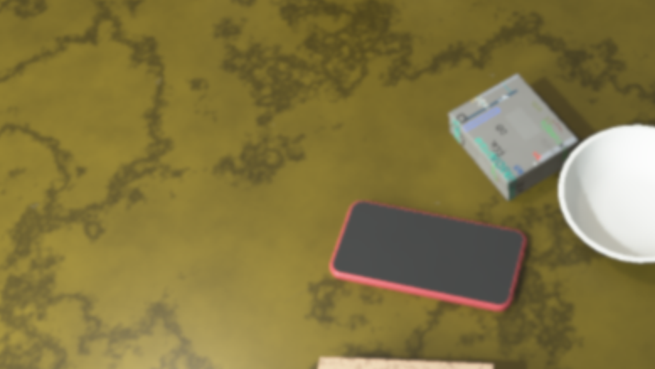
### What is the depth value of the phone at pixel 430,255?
82.1 cm or so.

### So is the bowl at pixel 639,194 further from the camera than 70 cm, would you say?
Yes

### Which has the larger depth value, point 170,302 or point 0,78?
Point 0,78 is the farther one.

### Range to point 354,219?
I'd say 84.9 cm.

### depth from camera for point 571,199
It's about 81.7 cm away.

